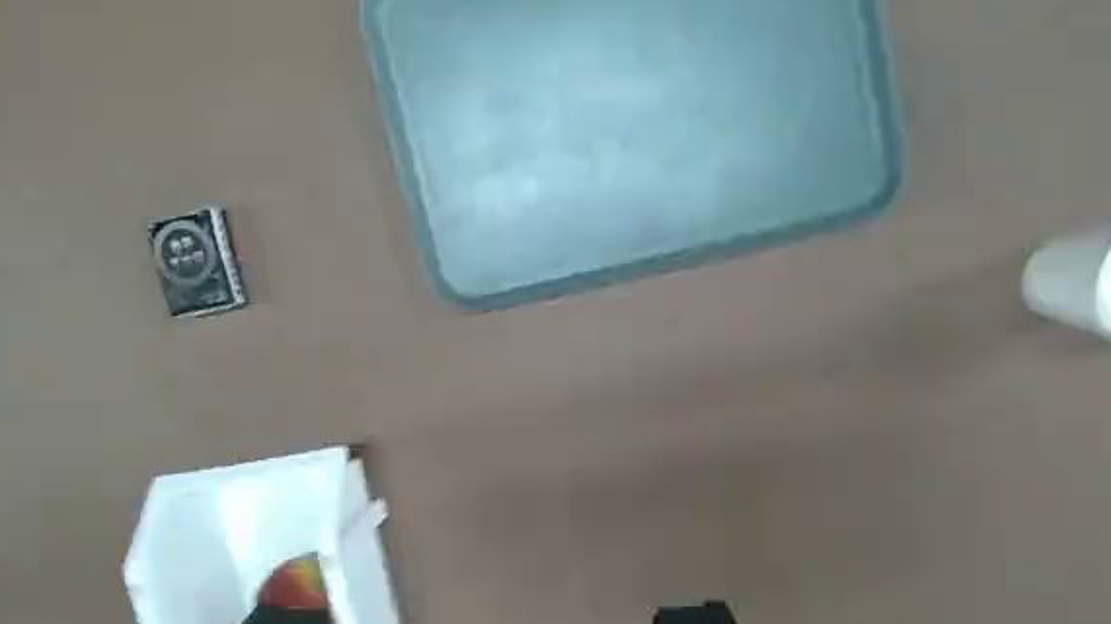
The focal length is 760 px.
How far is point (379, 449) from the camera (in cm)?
60.2
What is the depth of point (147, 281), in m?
0.59
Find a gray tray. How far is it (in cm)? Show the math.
Location: (636, 80)
Edges: (390, 142), (880, 27)
Size in the image = sqrt((880 - 390)^2 + (142 - 27)^2) = 503 px
Real size ≈ 35.5 cm
Depth = focal length * real size / size in the image = 760 * 35.5 / 503 = 53.6 cm
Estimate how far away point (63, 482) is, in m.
0.63
